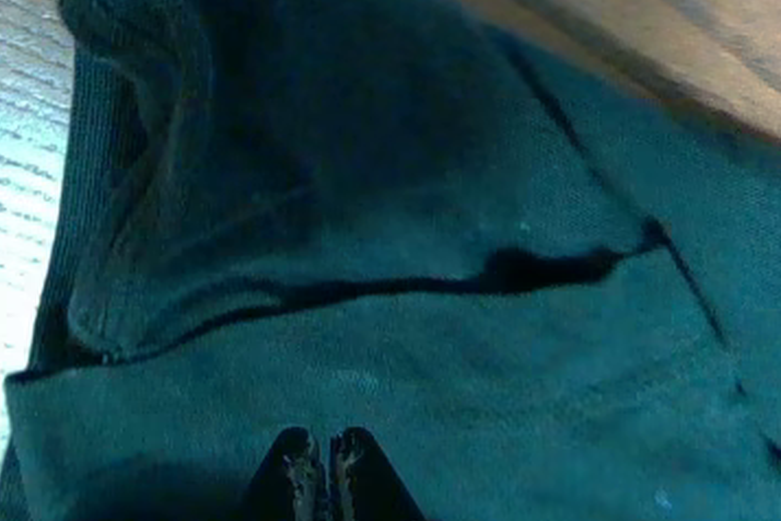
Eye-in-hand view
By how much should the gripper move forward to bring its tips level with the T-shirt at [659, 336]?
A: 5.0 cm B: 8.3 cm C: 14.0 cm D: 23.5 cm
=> A: 5.0 cm
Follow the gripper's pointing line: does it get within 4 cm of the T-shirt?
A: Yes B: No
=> B: No
